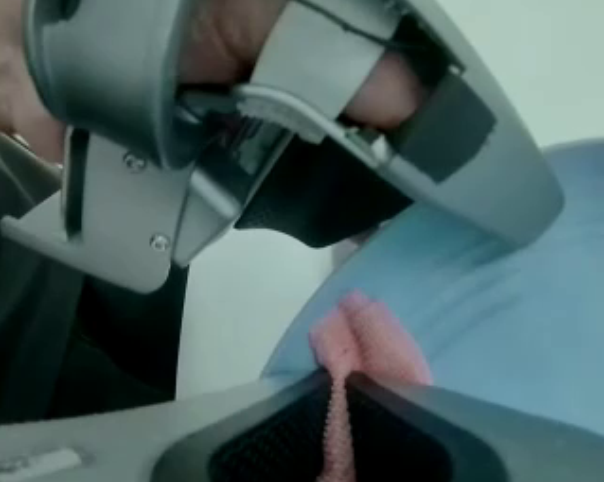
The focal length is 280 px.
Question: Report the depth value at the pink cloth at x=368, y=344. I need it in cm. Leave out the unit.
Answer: 10.0

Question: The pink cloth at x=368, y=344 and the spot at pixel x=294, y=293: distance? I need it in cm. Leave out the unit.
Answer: 6.2

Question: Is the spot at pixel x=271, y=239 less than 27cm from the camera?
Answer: Yep

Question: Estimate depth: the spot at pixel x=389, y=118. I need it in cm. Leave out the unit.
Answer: 7.2

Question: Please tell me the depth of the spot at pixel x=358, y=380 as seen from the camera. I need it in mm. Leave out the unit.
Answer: 85

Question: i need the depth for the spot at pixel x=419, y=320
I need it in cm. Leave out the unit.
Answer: 10.9

